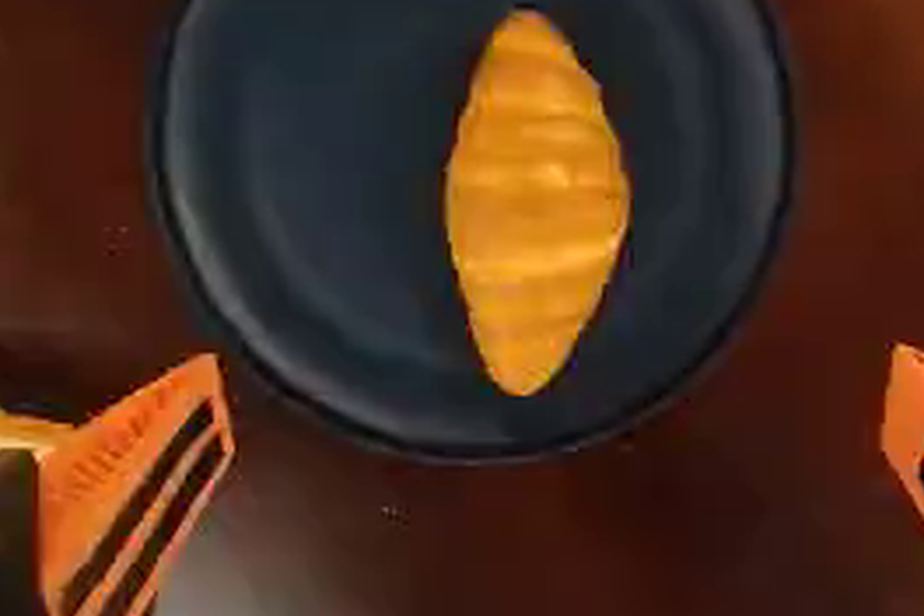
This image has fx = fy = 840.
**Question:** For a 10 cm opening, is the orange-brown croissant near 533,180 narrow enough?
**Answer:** yep

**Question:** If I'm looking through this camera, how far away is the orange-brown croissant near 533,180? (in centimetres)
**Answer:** roughly 29.9 cm

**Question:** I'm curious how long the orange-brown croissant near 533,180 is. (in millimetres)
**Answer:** roughly 144 mm

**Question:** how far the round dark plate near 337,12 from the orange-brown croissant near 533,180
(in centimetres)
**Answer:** roughly 11.5 cm

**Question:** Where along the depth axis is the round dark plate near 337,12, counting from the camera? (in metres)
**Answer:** roughly 0.342 m

